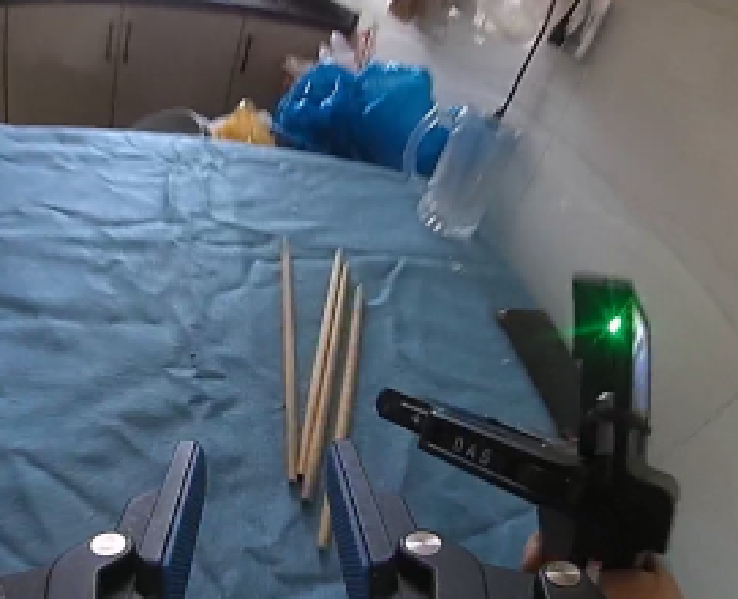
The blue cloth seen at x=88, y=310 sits 11.4 in from the camera.
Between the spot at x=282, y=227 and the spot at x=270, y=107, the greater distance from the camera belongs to the spot at x=270, y=107.
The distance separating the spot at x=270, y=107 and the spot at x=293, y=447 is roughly 54.5 in.
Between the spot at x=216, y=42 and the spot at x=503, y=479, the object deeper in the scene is the spot at x=216, y=42.
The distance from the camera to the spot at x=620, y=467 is 6.4 in.
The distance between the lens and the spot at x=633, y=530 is 6.0 in.
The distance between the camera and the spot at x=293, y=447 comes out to 10.9 in.
